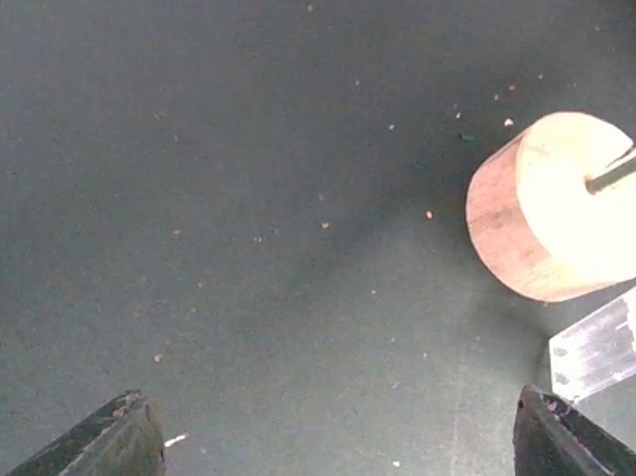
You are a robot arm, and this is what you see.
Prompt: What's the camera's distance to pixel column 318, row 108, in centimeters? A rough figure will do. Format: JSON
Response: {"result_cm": 33}

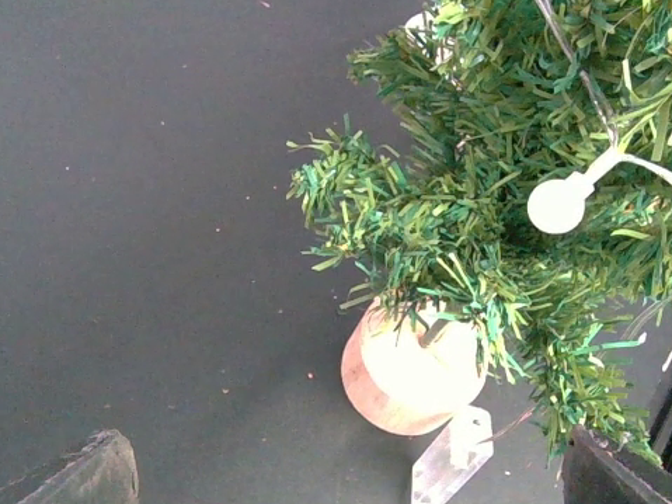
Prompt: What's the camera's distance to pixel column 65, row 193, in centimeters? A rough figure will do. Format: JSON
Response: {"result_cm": 43}

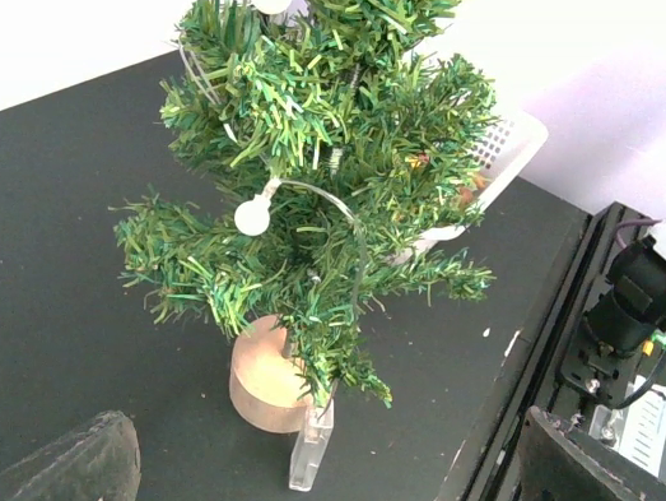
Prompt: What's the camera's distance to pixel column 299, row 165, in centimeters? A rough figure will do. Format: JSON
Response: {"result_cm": 21}

